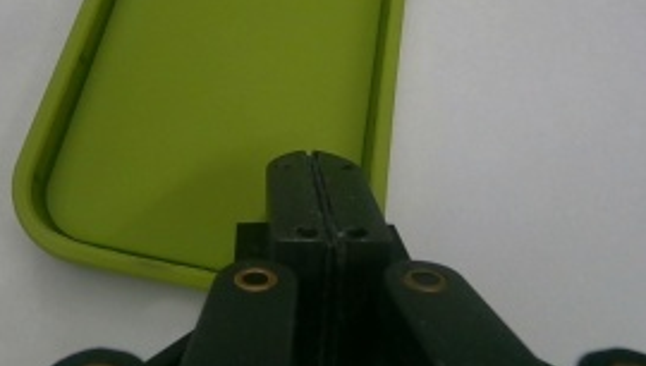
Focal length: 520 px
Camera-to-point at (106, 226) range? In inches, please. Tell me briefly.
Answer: About 4.2 in.
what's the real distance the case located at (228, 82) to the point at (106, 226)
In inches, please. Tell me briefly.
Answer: roughly 1.8 in
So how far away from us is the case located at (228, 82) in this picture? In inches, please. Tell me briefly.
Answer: Approximately 4.9 in.
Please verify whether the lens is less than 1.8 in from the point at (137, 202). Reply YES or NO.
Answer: NO
